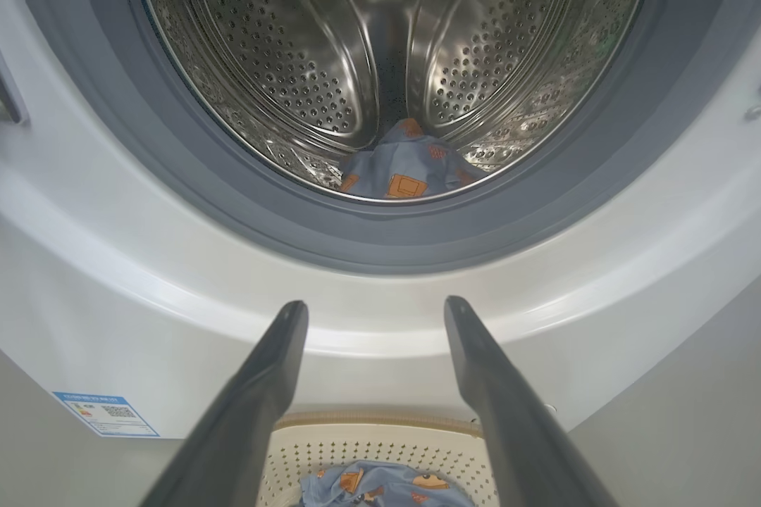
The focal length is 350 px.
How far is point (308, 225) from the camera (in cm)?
22.4
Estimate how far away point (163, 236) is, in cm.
21.0
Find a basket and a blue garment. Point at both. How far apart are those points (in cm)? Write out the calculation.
Basket: pixel (318, 441), depth ≈ 33.3 cm
Blue garment: pixel (368, 483), depth ≈ 35.3 cm
Offset in the image plane ≈ 7.4 cm
Depth offset = 35.3 - 33.3 = 2.0 cm
Total distance = √(offset in the image plane² + depth offset²) = √(7.4² + 2.0²) = 7.7 cm
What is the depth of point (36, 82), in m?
0.146
